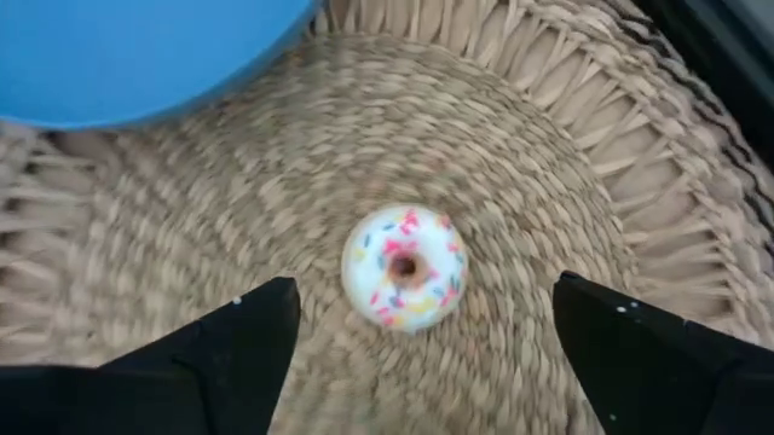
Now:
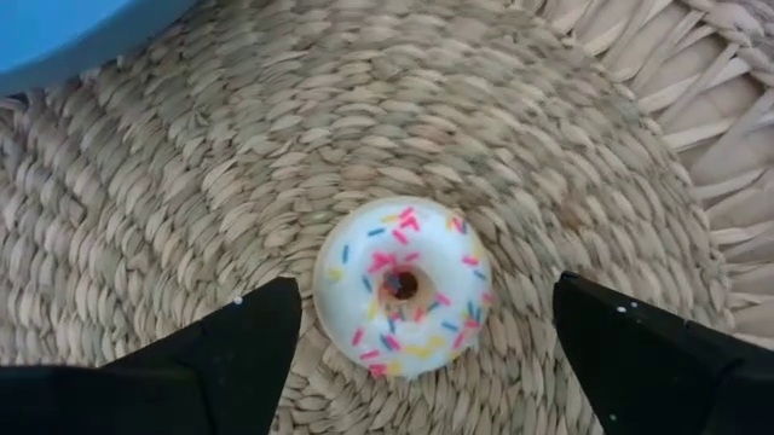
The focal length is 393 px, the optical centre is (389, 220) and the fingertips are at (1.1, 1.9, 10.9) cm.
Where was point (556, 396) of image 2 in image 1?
[515, 351]
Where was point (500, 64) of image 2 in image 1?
[476, 112]
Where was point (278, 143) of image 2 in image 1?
[315, 164]
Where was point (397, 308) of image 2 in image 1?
[401, 280]
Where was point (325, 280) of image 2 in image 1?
[352, 261]
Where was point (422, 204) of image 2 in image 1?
[420, 210]
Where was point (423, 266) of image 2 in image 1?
[420, 251]
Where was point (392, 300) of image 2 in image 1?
[398, 275]
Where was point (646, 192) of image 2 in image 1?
[579, 205]
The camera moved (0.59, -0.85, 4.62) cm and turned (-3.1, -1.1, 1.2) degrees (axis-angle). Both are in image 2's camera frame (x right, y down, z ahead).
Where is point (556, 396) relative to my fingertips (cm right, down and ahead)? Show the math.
Same point in image 1: (515, 351)
Lens distortion: small
Without the rotation = (515, 351) rotated by (3.1, 1.1, -1.2) degrees = (524, 326)
Disparity in y = 326 - 396 = -70 px
Pixels from centre = 326 - 220 = 106 px
Depth = (focal length · move down - pixels from centre · move ahead) / disparity = (393 · (-0.85) - 106 · 4.62) / (-70) = (-334.05 - 489.72) / (-70) = -823.77 / (-70) = 11.8 cm
Right of the camera = (x - centre x) · depth / focal length = (556 - 389) · 11.8 / 393 = 5.0 cm
Down from the camera = (y - centre y) · depth / focal length = (396 - 220) · 11.8 / 393 = 5.3 cm
From the fingertips = (right, down, depth) - fingertips = (5.0, 5.3, 11.8) - (1.1, 1.9, 10.9) = (3.9, 3.4, 0.9) cm
Is that point where the fingertips would close? no
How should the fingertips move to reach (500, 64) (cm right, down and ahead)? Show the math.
Same point in image 1: (476, 112)
Lens distortion: small
Without the rotation = (476, 112) rotated by (3.1, 1.1, -1.2) degrees = (483, 86)
Disparity in y = 86 - 64 = 22 px
Pixels from centre = 86 - 220 = -134 px
Depth = (focal length · move down - pixels from centre · move ahead) / disparity = (393 · (-0.85) - (-134) · 4.62) / 22 = (-334.05 - (-619.08)) / 22 = 285.03 / 22 = 13.0 cm
Right of the camera = (x - centre x) · depth / focal length = (500 - 389) · 13.0 / 393 = 3.7 cm
Down from the camera = (y - centre y) · depth / focal length = (64 - 220) · 13.0 / 393 = -5.2 cm
From the fingertips = (right, down, depth) - fingertips = (3.7, -5.2, 13.0) - (1.1, 1.9, 10.9) = (2.6, -7.1, 2.1) cm
Is that point where the fingertips would close? no
